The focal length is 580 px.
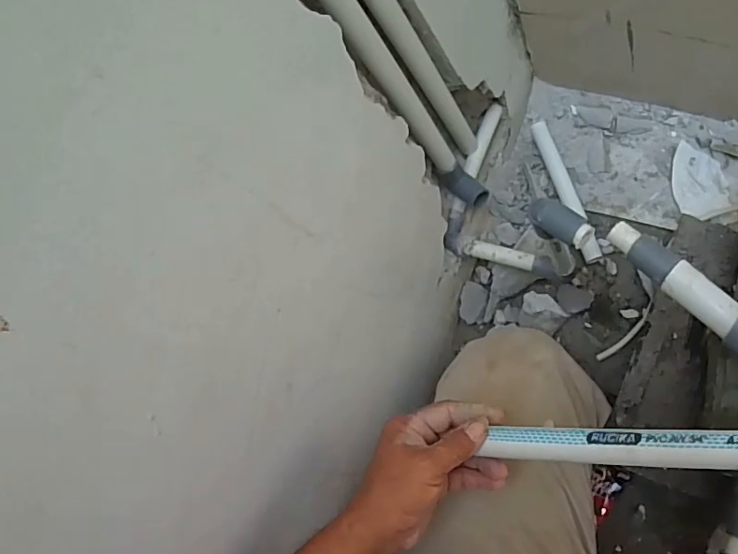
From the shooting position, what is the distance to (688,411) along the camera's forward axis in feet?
1.877

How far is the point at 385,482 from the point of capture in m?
0.412

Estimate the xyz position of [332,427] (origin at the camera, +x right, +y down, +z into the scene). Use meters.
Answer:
(-0.041, 0.153, 0.583)

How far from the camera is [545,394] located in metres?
0.559

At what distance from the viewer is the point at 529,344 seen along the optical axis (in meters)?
0.601

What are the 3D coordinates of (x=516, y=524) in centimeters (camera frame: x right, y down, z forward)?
(12.8, 22.4, 47.6)

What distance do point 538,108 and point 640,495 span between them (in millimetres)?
598

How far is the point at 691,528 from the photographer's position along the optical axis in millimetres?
608

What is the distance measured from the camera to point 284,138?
1.388ft

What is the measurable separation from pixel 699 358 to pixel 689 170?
29.1 cm

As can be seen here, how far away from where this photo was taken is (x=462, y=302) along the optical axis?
80.5cm

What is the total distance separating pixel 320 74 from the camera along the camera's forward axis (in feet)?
1.427

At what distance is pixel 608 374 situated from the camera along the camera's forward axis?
712 millimetres

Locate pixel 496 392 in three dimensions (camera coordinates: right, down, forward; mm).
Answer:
(128, 117, 562)
